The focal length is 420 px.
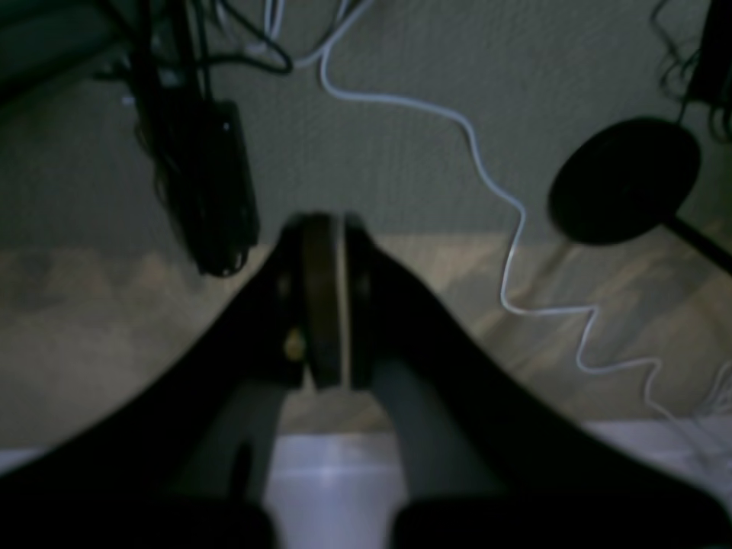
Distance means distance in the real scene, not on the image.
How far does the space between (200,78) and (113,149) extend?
0.577ft

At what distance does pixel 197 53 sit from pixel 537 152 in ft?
1.73

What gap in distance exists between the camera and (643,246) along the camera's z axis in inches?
33.44

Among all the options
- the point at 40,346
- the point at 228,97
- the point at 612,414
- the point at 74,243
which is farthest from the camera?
the point at 612,414

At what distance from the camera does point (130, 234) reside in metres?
0.67

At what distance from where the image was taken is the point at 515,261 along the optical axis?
830 mm

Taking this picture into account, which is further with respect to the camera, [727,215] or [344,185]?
[727,215]

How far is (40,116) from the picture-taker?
21.49 inches

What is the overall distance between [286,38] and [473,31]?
251mm

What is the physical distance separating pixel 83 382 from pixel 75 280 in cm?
28.6

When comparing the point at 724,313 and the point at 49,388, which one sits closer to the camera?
the point at 49,388

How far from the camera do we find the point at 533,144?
26.94 inches

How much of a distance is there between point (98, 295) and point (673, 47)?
39.63 inches

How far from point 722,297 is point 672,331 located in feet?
0.39

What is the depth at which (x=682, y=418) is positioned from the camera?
1300 millimetres

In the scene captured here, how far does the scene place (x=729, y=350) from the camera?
1.11 m

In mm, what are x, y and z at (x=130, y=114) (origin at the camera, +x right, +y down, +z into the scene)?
(-331, -224, 564)

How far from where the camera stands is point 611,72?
63.0 centimetres

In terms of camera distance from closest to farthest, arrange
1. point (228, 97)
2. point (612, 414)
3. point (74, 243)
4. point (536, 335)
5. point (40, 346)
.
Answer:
point (228, 97) < point (74, 243) < point (40, 346) < point (536, 335) < point (612, 414)

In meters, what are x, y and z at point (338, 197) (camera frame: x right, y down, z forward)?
(-0.047, -0.128, 0.691)

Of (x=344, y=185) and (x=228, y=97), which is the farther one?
(x=344, y=185)

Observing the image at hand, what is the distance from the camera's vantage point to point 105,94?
543 mm

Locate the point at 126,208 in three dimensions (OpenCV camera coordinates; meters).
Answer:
(-0.386, -0.106, 0.648)
